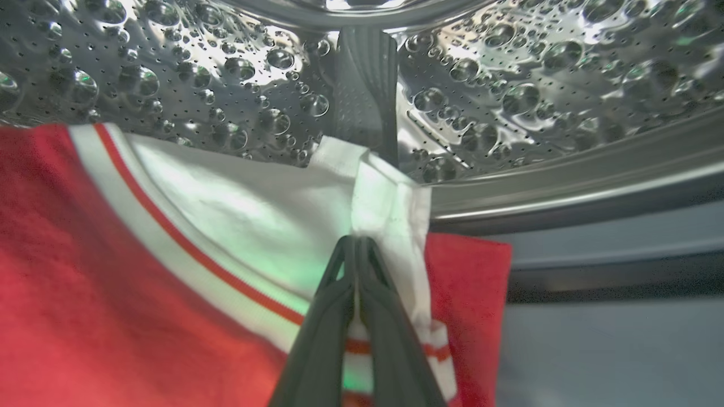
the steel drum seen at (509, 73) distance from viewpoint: 228 mm
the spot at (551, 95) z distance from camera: 206 mm
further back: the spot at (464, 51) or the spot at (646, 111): the spot at (464, 51)
